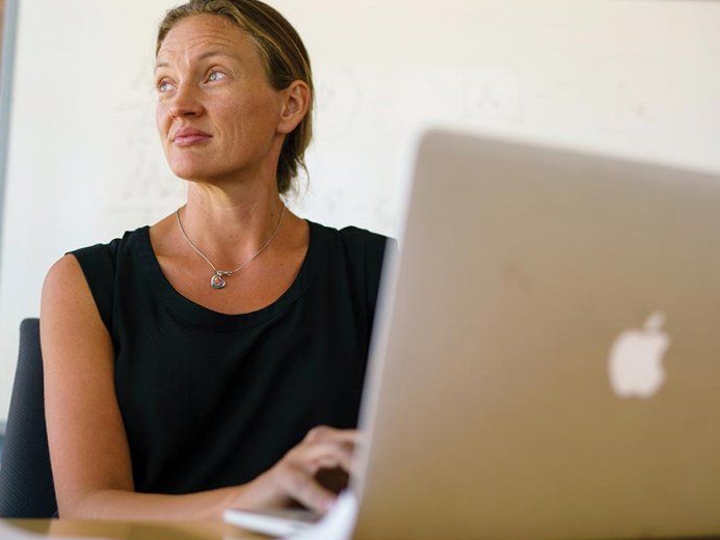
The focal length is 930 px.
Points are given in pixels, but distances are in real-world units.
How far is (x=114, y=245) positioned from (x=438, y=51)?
4.43 ft

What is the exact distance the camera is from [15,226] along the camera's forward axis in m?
2.35

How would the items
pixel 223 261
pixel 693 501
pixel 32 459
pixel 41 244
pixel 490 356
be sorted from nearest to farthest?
pixel 490 356 < pixel 693 501 < pixel 32 459 < pixel 223 261 < pixel 41 244

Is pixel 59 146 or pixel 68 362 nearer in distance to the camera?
pixel 68 362

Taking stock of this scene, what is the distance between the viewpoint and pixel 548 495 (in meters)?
0.59

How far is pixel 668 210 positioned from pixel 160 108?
3.45 feet

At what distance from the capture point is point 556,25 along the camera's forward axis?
2.46 m

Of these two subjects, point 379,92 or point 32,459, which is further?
point 379,92

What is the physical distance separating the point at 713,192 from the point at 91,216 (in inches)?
78.9

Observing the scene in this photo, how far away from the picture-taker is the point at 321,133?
2407mm

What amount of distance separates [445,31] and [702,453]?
197 centimetres

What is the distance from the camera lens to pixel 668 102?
2.45 m

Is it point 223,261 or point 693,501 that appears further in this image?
point 223,261

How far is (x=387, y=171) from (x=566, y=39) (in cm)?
60

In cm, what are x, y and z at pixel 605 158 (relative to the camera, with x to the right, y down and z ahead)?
(15, -7, 56)

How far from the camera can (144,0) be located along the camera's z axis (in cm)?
245

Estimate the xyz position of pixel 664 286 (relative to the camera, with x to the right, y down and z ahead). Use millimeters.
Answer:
(191, 10, 579)

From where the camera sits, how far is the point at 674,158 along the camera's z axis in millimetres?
2430

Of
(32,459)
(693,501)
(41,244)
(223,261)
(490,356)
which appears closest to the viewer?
(490,356)

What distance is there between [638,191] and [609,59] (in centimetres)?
202

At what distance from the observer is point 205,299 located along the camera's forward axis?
52.0 inches

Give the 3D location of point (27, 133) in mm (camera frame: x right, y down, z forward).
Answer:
(-839, -345, 2384)

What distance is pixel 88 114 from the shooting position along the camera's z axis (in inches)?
95.0
